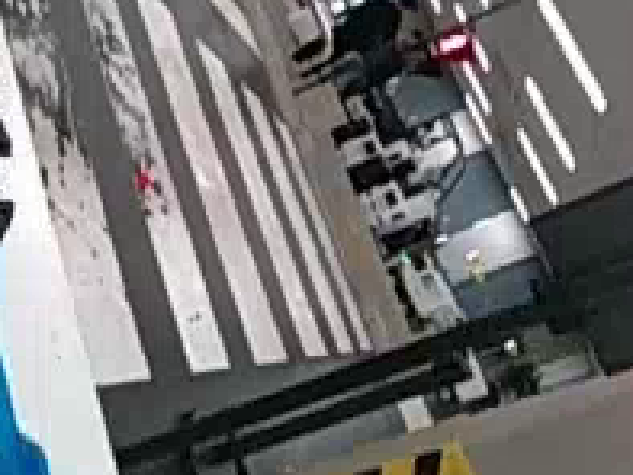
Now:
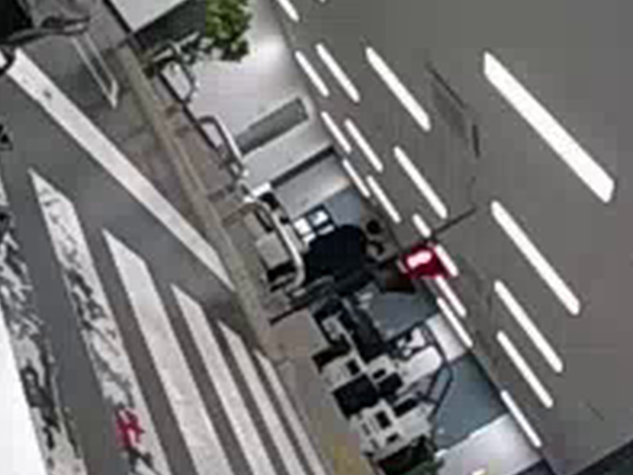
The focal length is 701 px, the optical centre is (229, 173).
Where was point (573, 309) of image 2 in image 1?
[599, 108]
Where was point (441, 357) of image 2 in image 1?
[458, 150]
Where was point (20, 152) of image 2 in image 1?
out of view
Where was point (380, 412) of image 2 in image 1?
[390, 191]
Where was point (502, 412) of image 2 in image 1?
[508, 207]
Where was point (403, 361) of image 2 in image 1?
[420, 149]
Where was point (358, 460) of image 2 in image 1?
[361, 230]
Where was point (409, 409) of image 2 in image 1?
[418, 192]
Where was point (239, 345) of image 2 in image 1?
[258, 105]
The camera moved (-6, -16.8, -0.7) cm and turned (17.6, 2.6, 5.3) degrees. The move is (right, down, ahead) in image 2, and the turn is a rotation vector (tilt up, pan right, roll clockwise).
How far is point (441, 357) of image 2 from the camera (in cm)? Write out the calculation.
Same point in image 1: (458, 150)
Lens distortion: small
Corrected for the turn = (458, 150) rotated by (-17.6, -2.6, -5.3) degrees = (437, 348)
Shift in y = 348 - 357 = -9 px, too small to triangulate
Depth ≈ 948.3 cm
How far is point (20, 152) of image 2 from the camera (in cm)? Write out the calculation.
Same point in image 1: out of view, so can't triangulate
Depth ≈ 346.2 cm
